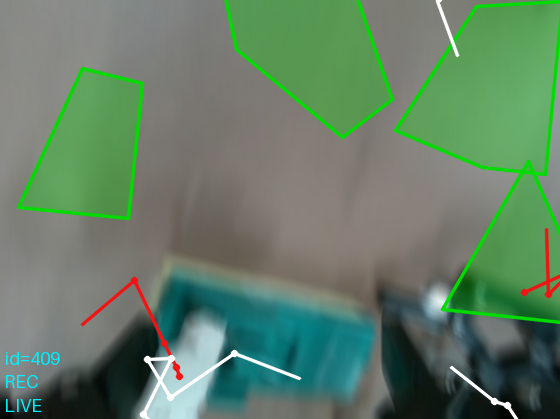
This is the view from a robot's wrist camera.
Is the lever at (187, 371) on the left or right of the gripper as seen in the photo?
Confirmed: left.
